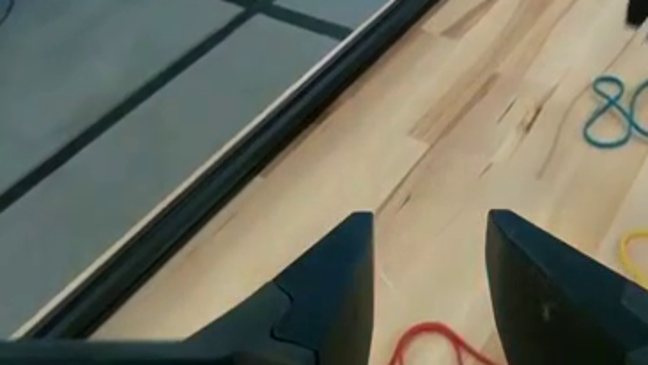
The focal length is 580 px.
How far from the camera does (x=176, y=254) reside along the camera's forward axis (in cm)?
39.2

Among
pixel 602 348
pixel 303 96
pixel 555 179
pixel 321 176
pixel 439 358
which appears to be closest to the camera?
pixel 602 348

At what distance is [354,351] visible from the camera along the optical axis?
0.080 metres

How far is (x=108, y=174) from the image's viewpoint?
5.786 feet

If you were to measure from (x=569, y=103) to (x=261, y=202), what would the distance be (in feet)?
0.761

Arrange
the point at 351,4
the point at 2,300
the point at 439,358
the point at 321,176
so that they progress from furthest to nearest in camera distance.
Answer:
the point at 351,4
the point at 2,300
the point at 321,176
the point at 439,358

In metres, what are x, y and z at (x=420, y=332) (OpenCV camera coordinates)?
(0.053, 0.081, 0.315)

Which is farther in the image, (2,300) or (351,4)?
(351,4)

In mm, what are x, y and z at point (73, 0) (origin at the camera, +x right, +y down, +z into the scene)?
(-1091, -800, 2569)

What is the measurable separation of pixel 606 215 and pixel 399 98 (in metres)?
0.178

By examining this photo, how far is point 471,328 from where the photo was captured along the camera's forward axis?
1.016 ft

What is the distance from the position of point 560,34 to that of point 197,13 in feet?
6.705

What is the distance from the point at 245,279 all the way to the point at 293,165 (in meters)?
0.094

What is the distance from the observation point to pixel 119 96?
6.623ft

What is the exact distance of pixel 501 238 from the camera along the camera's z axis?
0.093 m

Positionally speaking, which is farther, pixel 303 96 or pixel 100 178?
pixel 100 178

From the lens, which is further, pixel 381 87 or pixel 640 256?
pixel 381 87

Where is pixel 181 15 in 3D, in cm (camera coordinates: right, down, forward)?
(-56.2, -67.0, 230.5)

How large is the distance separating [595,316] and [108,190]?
1778mm

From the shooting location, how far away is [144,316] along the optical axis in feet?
1.197

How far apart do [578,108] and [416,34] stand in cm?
16.1

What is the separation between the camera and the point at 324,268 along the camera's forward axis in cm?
8.1

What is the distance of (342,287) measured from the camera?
0.246 feet
